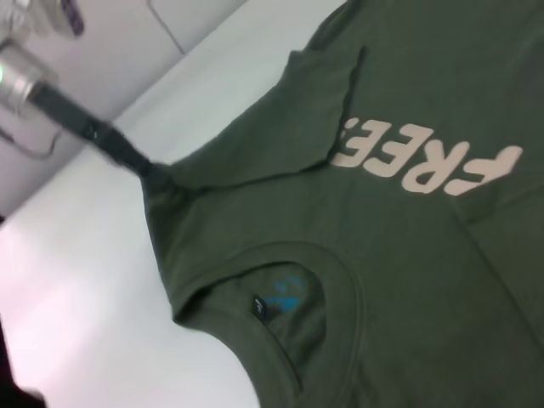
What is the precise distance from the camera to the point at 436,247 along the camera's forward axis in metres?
0.313

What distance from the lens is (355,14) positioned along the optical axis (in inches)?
23.93

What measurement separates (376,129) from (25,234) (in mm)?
518

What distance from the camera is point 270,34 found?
726 mm

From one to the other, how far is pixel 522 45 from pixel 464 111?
0.075 metres

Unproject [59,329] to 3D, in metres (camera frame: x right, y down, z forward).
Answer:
(-0.208, 0.118, 0.497)

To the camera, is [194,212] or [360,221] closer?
[360,221]

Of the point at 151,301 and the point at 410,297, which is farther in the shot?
the point at 151,301

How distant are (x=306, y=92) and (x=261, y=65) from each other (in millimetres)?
148

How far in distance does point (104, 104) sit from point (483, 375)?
767mm

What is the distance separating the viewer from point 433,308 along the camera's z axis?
0.286m

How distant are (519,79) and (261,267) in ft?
0.764

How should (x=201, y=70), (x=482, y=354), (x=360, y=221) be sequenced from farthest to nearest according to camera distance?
(x=201, y=70)
(x=360, y=221)
(x=482, y=354)

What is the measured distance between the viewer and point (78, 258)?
22.65 inches

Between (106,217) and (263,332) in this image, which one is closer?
(263,332)

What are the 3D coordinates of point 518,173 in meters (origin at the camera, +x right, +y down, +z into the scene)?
(0.147, -0.019, 0.317)

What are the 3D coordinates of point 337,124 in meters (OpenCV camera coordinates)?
(0.055, -0.073, 0.464)

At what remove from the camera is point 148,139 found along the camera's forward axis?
2.305 feet

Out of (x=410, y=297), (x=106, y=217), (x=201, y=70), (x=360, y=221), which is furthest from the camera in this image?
(x=201, y=70)

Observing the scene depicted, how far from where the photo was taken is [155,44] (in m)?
0.872

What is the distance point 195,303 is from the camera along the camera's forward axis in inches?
15.77

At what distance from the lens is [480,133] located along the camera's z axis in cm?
35.9

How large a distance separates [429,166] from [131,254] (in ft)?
1.004
